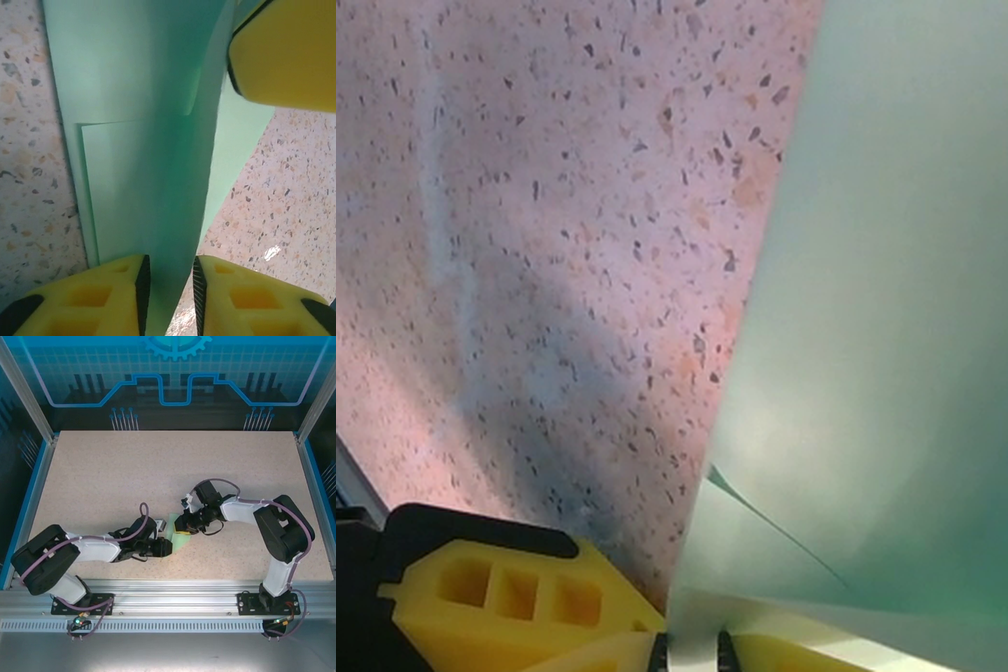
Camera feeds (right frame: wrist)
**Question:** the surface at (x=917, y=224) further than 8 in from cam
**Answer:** No.

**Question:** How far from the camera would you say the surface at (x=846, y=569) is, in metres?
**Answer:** 0.112

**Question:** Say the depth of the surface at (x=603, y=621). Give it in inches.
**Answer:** 5.8

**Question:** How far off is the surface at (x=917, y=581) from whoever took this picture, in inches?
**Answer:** 4.0

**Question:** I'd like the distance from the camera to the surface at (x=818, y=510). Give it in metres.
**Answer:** 0.114

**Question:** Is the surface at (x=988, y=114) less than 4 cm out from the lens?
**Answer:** No.

